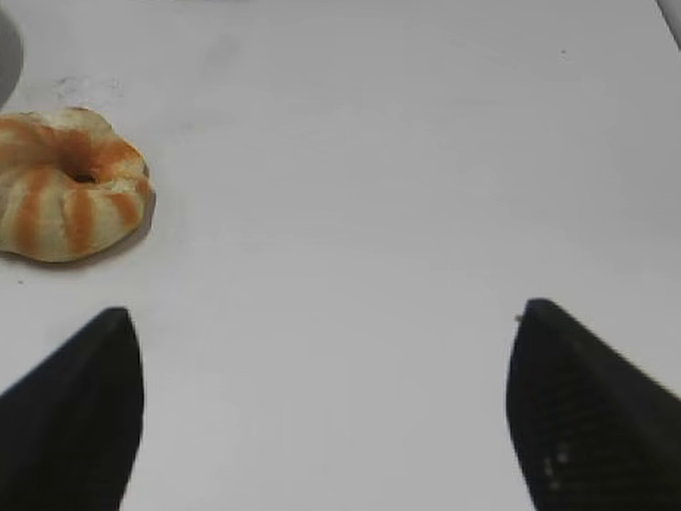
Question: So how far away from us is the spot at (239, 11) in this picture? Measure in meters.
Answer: Maybe 0.514 m.

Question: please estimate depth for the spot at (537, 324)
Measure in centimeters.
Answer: 11.0 cm or so.

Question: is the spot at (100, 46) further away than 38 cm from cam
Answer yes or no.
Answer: yes

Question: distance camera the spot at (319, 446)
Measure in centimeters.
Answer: Approximately 33.3 cm.

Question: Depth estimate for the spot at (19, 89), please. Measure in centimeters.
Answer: Roughly 46.3 cm.

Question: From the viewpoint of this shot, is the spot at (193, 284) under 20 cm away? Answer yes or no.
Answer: no

